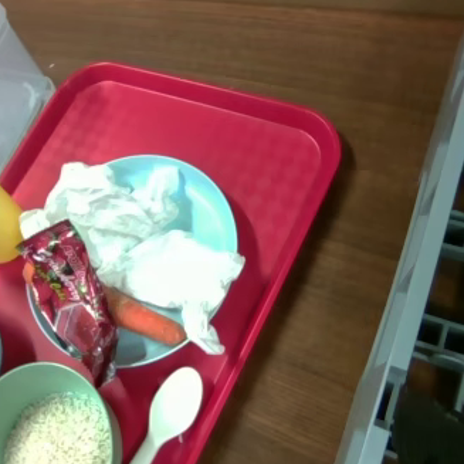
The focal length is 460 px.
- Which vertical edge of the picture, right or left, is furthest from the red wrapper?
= right
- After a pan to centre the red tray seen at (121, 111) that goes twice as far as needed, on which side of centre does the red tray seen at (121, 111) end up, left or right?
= right
